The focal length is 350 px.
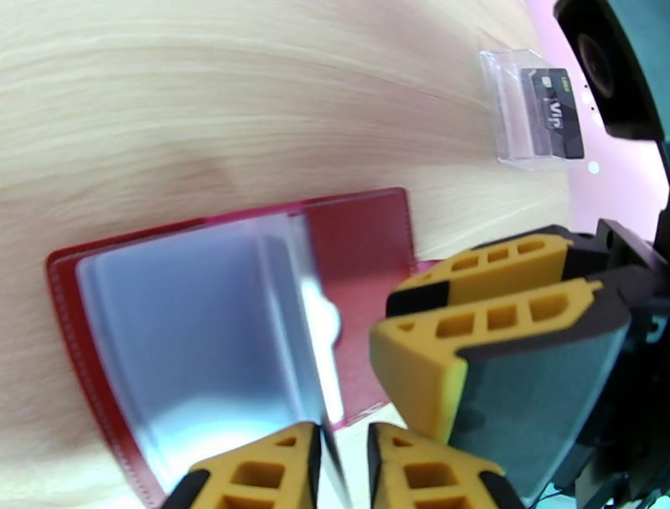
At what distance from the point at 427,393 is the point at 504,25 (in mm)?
437

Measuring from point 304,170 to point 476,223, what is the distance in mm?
146

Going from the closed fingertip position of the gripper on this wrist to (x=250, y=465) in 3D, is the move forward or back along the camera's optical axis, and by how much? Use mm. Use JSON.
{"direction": "back", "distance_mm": 22}

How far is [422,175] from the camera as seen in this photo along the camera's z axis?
0.633 feet

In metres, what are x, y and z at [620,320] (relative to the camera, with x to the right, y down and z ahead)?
(0.055, 0.011, 0.050)

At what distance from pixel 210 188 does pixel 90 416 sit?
9.3 cm

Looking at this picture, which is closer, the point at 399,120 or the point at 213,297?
the point at 213,297

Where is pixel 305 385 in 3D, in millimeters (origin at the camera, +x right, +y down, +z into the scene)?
(-13, 49, 133)

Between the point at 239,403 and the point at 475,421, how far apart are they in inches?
3.33

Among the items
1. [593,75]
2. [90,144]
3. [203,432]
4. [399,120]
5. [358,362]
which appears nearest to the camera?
[593,75]

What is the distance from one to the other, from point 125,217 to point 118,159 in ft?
0.064

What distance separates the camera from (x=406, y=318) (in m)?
0.093

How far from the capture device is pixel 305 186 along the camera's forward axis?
14.3 cm

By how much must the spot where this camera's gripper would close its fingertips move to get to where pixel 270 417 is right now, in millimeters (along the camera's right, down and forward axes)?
(-29, 12, 35)

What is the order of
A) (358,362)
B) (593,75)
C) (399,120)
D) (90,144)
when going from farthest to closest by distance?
(399,120) → (358,362) → (90,144) → (593,75)

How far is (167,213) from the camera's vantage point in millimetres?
106

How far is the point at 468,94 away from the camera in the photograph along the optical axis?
234 millimetres

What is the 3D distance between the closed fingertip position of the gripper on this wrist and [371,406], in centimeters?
7.6

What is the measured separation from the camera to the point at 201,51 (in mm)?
108

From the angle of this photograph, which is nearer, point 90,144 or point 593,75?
point 593,75

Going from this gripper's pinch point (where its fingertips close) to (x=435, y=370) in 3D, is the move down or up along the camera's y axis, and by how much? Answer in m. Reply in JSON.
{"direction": "up", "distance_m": 0.026}

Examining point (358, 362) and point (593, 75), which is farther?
point (358, 362)

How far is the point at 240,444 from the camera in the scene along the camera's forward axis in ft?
0.380

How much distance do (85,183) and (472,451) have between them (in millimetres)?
133

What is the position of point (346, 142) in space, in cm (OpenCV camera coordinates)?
(0.3, -5.4, 15.6)

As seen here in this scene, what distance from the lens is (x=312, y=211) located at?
14.0cm

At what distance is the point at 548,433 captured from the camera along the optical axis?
0.198 feet
